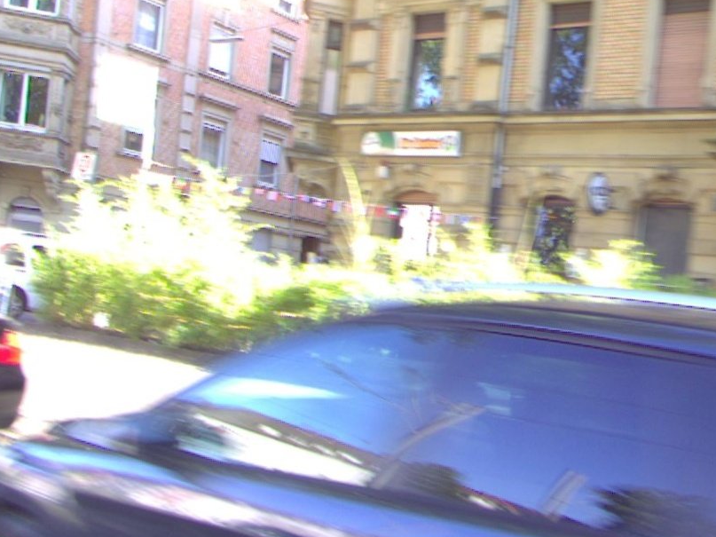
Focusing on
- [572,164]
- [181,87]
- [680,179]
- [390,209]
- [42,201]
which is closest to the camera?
[680,179]

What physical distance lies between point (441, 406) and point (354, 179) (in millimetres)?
18546

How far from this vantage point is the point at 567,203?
17236 mm

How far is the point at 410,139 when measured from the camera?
19.4 m

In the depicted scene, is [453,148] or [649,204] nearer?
[649,204]

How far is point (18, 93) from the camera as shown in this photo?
3491 centimetres

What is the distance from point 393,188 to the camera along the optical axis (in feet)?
65.0

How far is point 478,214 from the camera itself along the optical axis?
18.1 meters

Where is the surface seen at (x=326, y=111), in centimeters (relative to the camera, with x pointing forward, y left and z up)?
(2159, 61, 354)

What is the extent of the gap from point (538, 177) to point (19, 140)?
19.6 metres

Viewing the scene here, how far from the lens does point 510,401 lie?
2.07 m

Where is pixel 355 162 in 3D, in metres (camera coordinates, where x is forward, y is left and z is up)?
(20.57, -0.03, 2.30)

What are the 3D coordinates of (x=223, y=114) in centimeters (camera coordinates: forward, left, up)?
(3637, 492, 567)

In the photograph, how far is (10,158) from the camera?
102 feet

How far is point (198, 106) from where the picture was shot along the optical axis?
35.6 metres

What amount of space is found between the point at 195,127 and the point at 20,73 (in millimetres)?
6295

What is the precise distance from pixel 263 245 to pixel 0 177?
996 cm

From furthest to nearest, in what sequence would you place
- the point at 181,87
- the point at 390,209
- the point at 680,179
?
the point at 181,87 → the point at 390,209 → the point at 680,179

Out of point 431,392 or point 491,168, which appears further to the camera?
point 491,168

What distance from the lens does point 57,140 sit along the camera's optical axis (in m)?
31.2

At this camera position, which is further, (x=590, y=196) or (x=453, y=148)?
(x=453, y=148)

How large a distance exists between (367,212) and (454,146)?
236 cm

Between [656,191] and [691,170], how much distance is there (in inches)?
30.0
